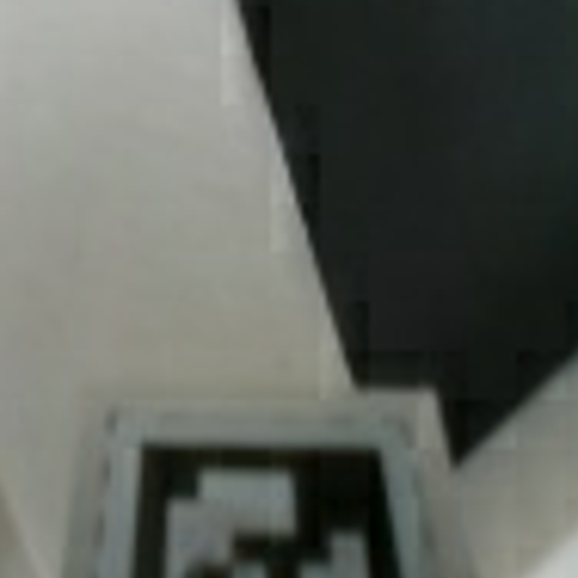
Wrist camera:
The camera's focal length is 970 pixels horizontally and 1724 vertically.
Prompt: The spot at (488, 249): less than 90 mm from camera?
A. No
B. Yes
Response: A. No

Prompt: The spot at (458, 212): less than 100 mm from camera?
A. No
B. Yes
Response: A. No

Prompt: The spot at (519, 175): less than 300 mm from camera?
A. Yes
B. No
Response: A. Yes

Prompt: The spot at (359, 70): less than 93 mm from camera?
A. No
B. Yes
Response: A. No

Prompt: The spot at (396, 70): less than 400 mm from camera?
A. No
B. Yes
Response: B. Yes

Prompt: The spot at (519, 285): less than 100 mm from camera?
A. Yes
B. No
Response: B. No

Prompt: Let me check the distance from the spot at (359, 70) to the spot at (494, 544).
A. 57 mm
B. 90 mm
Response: A. 57 mm

